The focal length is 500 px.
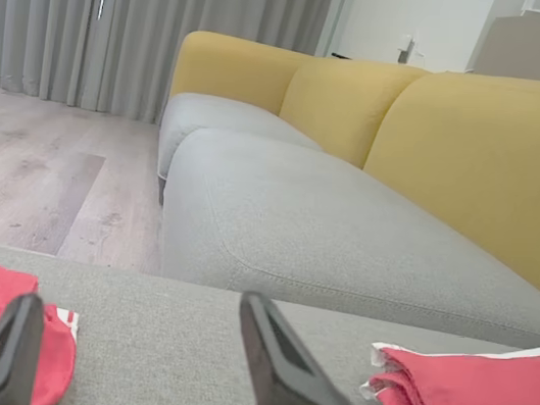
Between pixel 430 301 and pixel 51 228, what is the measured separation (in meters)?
1.027

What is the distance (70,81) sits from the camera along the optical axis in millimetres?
3369

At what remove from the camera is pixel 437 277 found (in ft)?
2.449

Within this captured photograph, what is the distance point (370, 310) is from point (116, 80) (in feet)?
10.398

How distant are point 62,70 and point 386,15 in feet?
6.657

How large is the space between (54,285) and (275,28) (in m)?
3.468

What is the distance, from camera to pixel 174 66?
3.494 m

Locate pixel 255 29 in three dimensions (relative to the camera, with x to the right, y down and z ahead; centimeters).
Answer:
(-11.3, -114.2, 356.1)

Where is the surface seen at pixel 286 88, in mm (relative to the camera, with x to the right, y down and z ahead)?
(69, -589, 2811)

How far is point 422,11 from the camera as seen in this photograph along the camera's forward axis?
236.4 cm

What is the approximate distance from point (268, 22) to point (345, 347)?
3.425 m

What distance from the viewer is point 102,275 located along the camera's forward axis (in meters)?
0.400

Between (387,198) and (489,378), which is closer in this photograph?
(489,378)

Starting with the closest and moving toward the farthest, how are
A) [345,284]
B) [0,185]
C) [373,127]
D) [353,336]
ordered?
1. [353,336]
2. [345,284]
3. [0,185]
4. [373,127]

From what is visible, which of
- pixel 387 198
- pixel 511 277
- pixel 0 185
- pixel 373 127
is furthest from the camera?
pixel 373 127

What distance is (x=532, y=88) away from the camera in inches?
48.99

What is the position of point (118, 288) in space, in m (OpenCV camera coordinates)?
(-0.118, 0.067, 0.382)

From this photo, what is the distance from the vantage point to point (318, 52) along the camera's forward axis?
3660mm

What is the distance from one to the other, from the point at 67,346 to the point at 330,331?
24.5 centimetres

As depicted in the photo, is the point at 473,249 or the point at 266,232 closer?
the point at 266,232

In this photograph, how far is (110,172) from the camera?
2.047 m

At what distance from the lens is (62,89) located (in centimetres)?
336.9

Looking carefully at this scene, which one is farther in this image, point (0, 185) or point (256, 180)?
point (0, 185)
